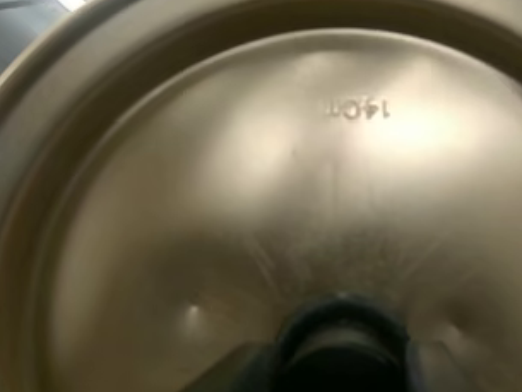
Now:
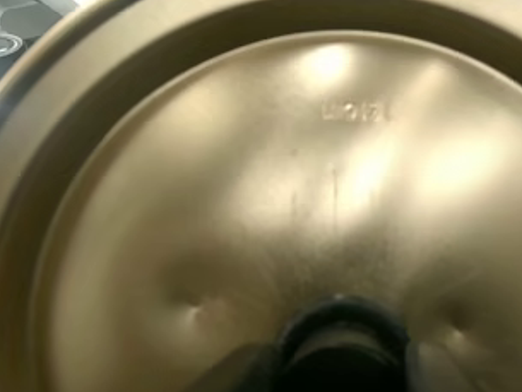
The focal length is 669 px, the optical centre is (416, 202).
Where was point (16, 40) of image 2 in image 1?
hidden
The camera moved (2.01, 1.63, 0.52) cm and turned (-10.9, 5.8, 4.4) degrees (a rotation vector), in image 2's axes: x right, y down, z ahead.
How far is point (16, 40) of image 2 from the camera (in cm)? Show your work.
In image 1: hidden, so can't triangulate
Estimated depth: about 295.9 cm
